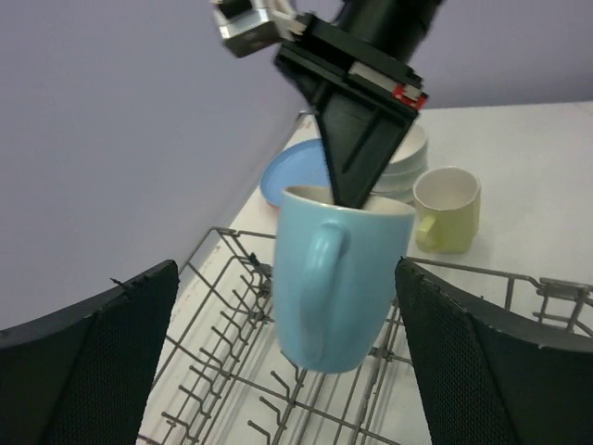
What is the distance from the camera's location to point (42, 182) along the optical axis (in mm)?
460

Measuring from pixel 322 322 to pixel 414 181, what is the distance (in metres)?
0.43

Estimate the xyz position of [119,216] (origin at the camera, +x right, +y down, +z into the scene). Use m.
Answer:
(-0.281, -0.014, 0.551)

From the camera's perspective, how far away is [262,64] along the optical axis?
780 mm

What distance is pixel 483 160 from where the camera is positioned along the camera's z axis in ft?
2.10

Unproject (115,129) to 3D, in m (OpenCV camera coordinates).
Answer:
(-0.278, -0.142, 0.532)

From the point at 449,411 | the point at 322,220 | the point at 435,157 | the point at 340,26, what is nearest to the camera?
the point at 449,411

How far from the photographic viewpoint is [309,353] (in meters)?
0.20

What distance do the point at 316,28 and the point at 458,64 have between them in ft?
2.01

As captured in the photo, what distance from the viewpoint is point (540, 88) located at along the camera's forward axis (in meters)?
0.68

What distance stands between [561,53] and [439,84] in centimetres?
21.0

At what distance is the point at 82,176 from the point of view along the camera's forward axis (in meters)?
0.50

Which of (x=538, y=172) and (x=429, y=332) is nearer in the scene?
(x=429, y=332)

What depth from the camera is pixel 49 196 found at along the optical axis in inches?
18.46

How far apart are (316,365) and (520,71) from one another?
72.3 centimetres

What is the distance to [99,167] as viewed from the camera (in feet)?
1.70

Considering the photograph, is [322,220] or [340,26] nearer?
[322,220]

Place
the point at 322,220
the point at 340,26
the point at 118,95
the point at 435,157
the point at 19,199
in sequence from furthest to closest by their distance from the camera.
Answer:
1. the point at 435,157
2. the point at 118,95
3. the point at 19,199
4. the point at 340,26
5. the point at 322,220

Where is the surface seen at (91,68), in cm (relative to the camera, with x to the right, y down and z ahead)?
(-29.2, -21.7, 49.4)

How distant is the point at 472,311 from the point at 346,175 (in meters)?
0.17

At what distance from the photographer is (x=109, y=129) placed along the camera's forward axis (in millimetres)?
524

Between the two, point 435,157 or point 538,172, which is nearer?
point 538,172

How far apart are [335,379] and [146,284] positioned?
407 mm
